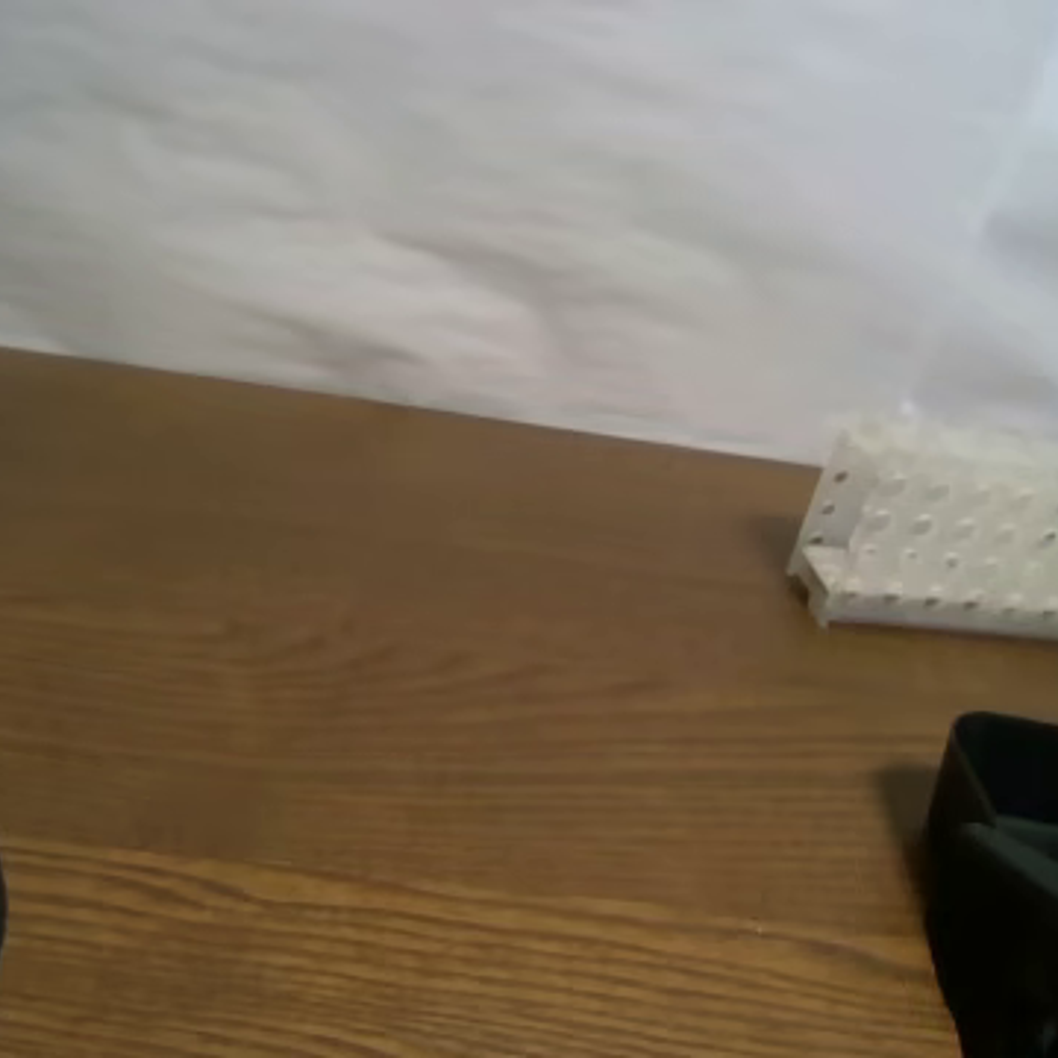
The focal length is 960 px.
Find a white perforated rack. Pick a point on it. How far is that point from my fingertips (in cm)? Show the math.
Where the fingertips would meet: pixel (461, 884), depth: about 9.6 cm
White perforated rack: pixel (985, 530), depth: about 45.8 cm
Ahead = object depth - fingertip depth = 45.8 - 9.6 = 36.2 cm
Right of the fingertips: about 25.5 cm
Down from the fingertips: about -3.6 cm
Total distance = sqrt(ahead^2 + right^2 + down^2) = sqrt(36.2^2 + 25.5^2 + (-3.6)^2) = 44.4 cm
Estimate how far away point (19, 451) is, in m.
0.515
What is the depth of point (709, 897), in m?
0.320
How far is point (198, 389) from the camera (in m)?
0.618
